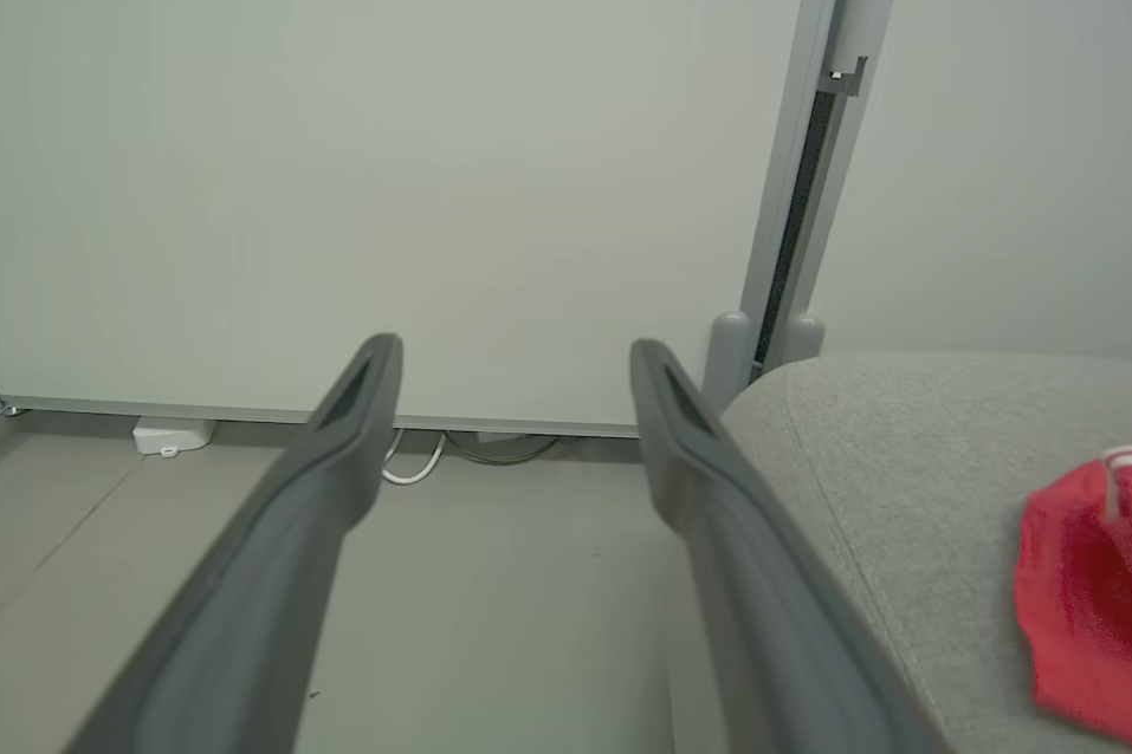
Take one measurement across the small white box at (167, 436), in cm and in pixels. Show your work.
Real span ≈ 9.7 cm
Opposite edges: (134, 435), (209, 439)
Apparent span = √((209 - 134)² + (439 - 435)²) = 75 px
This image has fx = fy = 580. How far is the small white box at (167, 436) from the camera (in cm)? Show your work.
Depth = focal length × real span / apparent span = 580 × 9.7 / 75 = 75.0 cm
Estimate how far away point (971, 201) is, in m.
0.555
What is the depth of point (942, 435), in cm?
27.6
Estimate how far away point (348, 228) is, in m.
0.612
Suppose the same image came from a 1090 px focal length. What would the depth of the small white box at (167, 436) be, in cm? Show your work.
Depth = focal length × real span / apparent span = 1090 × 9.7 / 75 = 141.0 cm
